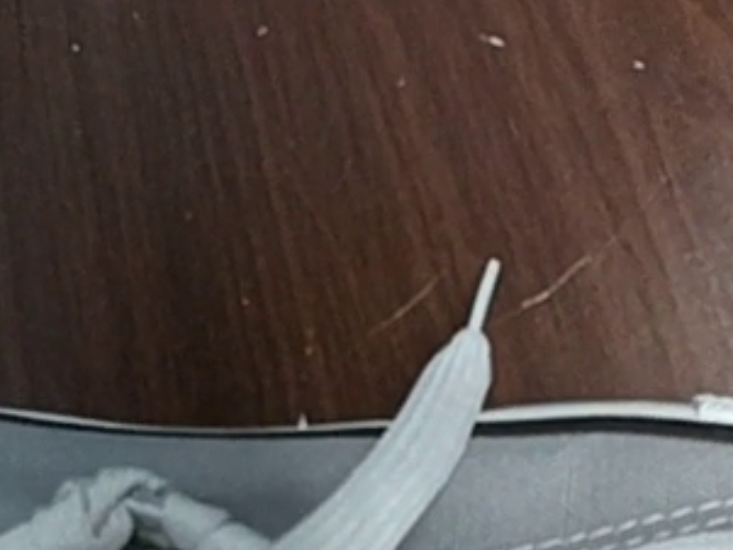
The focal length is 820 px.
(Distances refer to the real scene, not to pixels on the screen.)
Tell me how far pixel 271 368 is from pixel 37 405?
6.1 cm

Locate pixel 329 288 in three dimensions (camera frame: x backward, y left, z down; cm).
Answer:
(-16.6, 0.7, 0.3)

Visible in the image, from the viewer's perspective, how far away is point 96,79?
0.688 feet

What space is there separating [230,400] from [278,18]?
95 millimetres

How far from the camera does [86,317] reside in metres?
0.183

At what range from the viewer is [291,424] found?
0.158m

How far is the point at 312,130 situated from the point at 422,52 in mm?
30

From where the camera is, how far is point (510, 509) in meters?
0.113

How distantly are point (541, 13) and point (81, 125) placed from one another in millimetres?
119

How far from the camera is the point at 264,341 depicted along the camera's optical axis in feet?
0.546

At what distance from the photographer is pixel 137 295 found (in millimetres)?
180

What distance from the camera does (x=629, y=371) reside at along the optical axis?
142 mm

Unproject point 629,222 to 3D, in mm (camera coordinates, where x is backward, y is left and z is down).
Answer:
(-151, -50, -10)

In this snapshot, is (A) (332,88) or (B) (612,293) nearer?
(B) (612,293)

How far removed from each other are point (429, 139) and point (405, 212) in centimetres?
1.7

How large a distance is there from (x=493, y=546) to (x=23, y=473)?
0.091 metres

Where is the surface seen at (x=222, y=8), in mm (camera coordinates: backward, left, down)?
(-204, 36, -70)

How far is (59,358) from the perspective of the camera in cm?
18.2

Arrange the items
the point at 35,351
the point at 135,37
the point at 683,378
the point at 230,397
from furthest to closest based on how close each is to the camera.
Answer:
1. the point at 135,37
2. the point at 35,351
3. the point at 230,397
4. the point at 683,378

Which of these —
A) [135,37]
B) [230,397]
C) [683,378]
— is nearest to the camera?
[683,378]

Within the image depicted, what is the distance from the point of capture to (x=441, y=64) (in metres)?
0.177

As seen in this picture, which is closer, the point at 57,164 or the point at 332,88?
the point at 332,88

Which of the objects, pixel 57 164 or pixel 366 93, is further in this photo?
pixel 57 164
